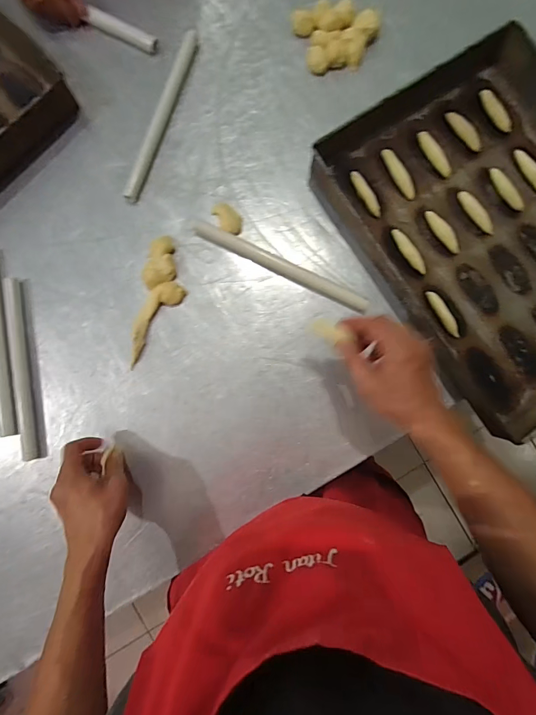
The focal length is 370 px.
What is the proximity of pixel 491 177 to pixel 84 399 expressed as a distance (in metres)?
0.714

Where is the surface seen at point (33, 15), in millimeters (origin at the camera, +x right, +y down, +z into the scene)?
(-363, -528, 569)

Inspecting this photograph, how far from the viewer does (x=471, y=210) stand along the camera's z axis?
570mm

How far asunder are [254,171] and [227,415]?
1.276 feet

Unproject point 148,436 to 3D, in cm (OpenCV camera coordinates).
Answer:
(-17.8, 11.7, 55.1)

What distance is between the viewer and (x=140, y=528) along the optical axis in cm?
55.0

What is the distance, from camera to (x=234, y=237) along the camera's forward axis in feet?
1.858

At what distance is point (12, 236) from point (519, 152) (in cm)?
79.9

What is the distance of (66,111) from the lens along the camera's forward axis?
556 millimetres

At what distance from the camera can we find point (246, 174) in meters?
0.589

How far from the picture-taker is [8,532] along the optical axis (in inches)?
21.22

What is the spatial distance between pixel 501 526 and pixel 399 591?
181 millimetres

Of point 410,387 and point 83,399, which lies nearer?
point 410,387

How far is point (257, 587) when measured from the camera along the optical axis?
0.292 m

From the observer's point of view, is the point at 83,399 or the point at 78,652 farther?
the point at 83,399

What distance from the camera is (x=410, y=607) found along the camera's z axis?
22.9cm

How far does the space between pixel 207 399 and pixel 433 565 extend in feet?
1.182

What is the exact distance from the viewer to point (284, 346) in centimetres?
56.9

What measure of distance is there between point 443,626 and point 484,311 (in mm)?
484

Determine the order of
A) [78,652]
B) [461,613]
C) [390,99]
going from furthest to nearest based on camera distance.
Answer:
[390,99] → [78,652] → [461,613]

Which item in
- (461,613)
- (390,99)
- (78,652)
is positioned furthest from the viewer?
(390,99)

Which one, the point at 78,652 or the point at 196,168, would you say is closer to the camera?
the point at 78,652

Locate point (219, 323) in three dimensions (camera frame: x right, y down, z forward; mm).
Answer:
(-75, -52, 568)
